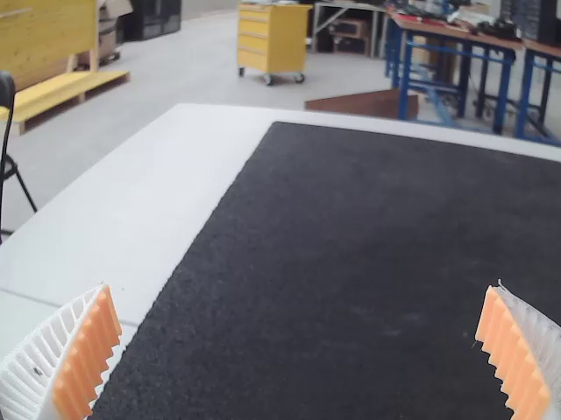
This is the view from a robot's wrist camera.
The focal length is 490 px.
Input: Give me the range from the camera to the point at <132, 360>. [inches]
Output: 13.9 inches
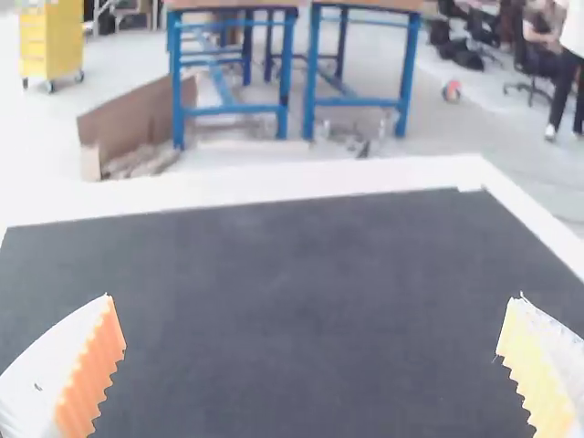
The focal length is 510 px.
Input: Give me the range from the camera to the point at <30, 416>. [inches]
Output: 3.1 inches
